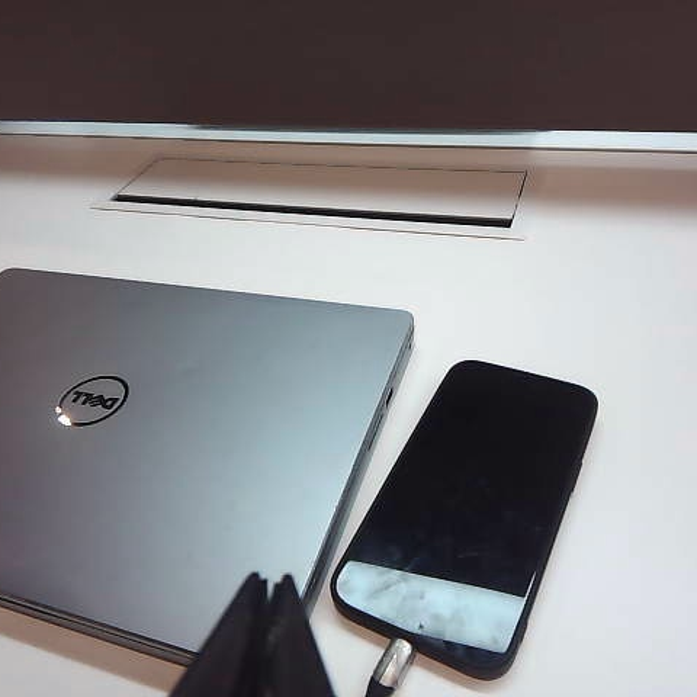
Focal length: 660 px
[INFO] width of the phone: 7.8 cm
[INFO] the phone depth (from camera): 28.2 cm
